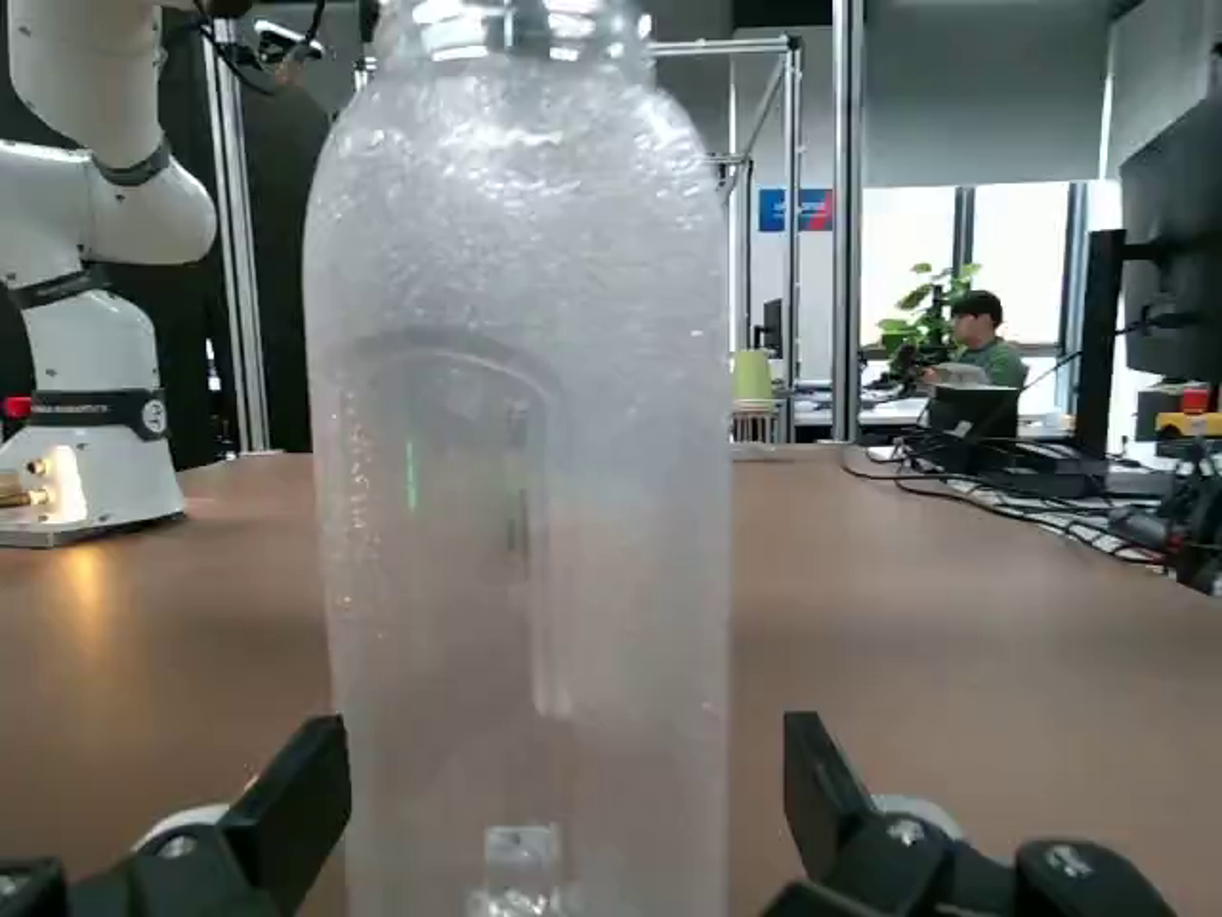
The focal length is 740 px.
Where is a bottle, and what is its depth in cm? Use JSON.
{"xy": [516, 230], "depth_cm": 11.8}
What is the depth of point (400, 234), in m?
0.12
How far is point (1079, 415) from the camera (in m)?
0.95
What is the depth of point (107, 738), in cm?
34.4
